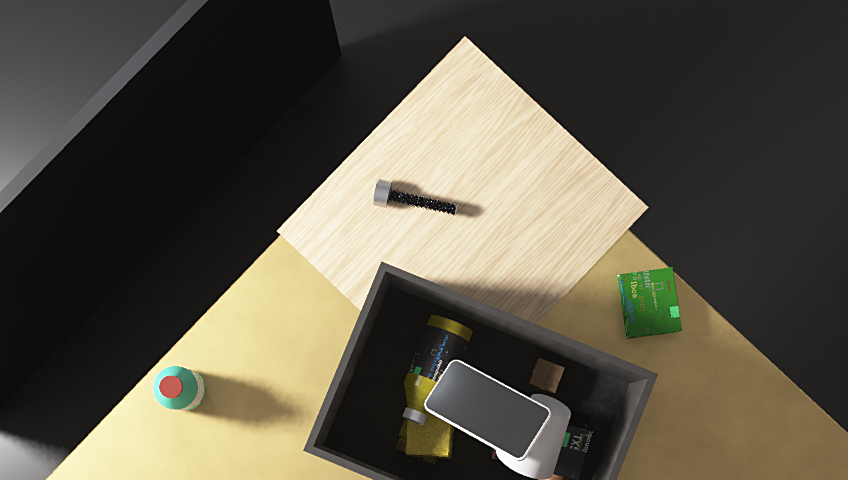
Give me the range from the camera to the box @ (x=649, y=303).
A) 2.52m B) 1.74m
A) 2.52m
Which one's nearer, the block @ (x=546, y=375) or the point at (x=225, y=289)?
A) the point at (x=225, y=289) B) the block @ (x=546, y=375)
B) the block @ (x=546, y=375)
What's the length of the vector from the point at (x=357, y=23) to the box @ (x=649, y=303)?
A) 6.78m B) 1.18m C) 3.79m D) 2.12m
B) 1.18m
camera distance: the point at (x=357, y=23) less than the bottle @ (x=179, y=388)?
A) No B) Yes
A) No
What depth does the camera see the point at (x=346, y=450) at?
A) 1.67m B) 2.53m
B) 2.53m
Report the depth value at the point at (x=825, y=260).
A) 5.02m B) 3.45m C) 7.31m
B) 3.45m
What depth would a depth sensor at the camera report for the bolt @ (x=389, y=195)?
A) 2.54m B) 1.67m C) 1.09m
A) 2.54m
